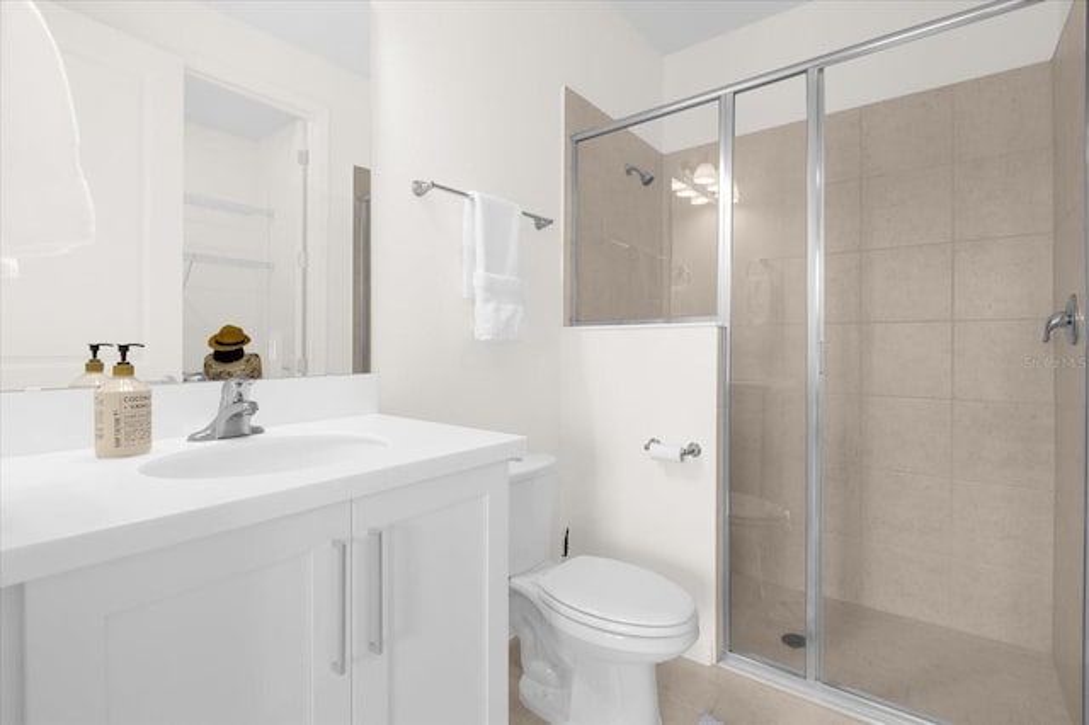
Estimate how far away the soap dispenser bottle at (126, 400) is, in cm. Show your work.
Edge pixels: (123, 343), (123, 458)
Actual size ~ 19.4 cm
Size in pixels = 458 - 343 = 115 px
Focal length ~ 540 px
Distance from the camera = focal length * actual size / size in pixels = 540 * 19.4 / 115 = 91.1 cm
